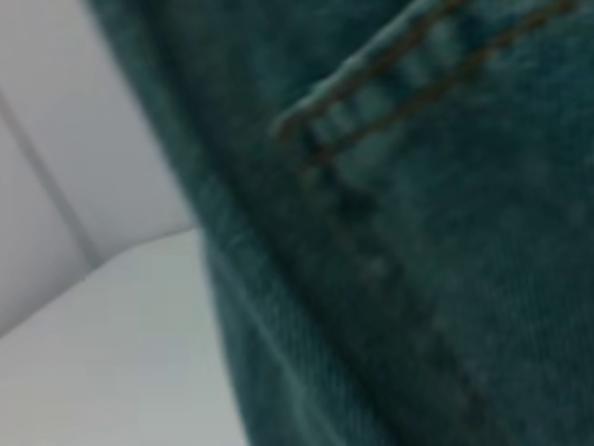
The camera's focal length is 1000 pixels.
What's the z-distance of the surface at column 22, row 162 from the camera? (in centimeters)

I'd estimate 105.6 centimeters.

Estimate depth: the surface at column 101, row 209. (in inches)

I'd say 42.1 inches.

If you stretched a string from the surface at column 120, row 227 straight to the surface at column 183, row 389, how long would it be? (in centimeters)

Roughly 48.4 centimeters.

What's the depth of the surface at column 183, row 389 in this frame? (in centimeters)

61.3 centimeters from the camera.

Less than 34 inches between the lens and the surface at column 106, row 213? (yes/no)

no

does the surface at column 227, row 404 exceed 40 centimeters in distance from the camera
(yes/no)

yes

